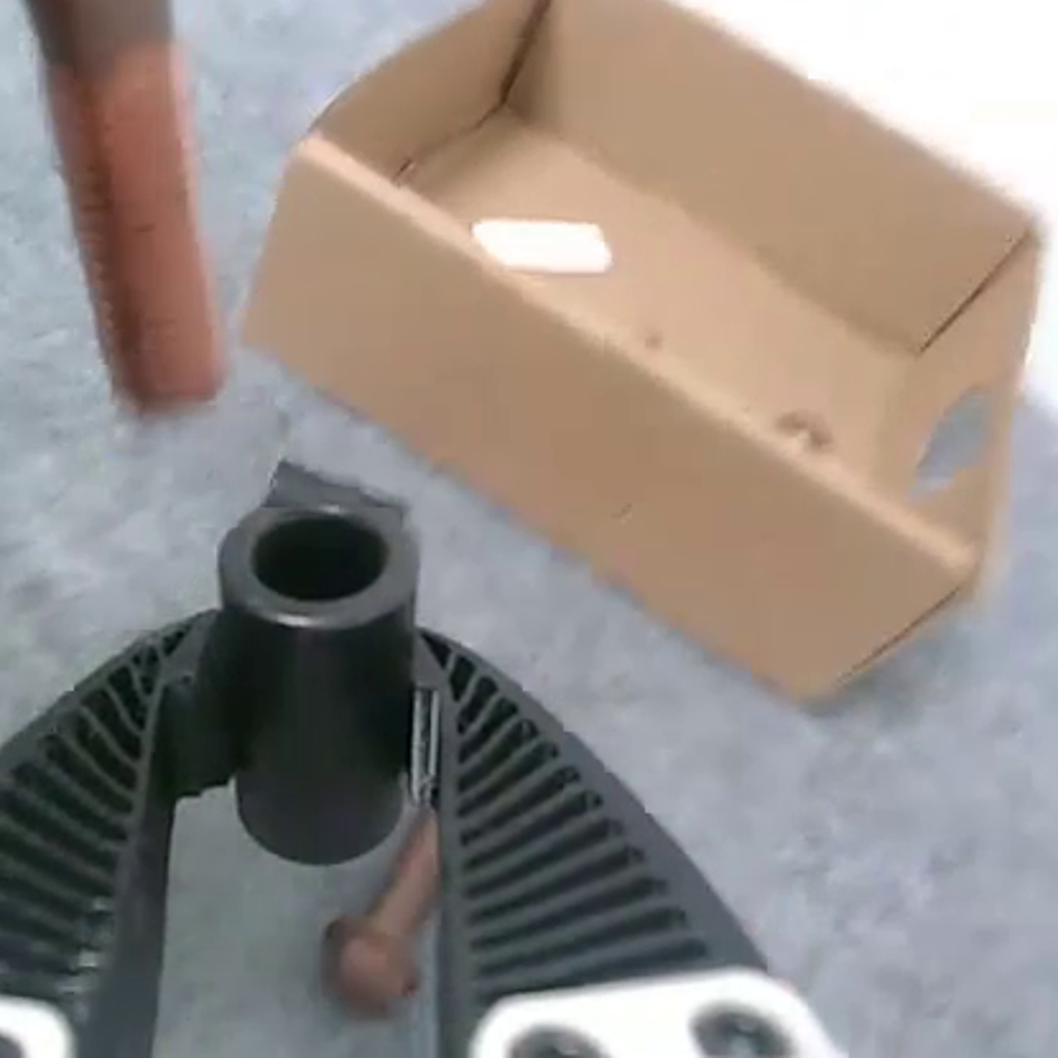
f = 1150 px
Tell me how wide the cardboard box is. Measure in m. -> It measures about 0.197 m.
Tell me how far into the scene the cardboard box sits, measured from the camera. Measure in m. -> Approximately 0.264 m.
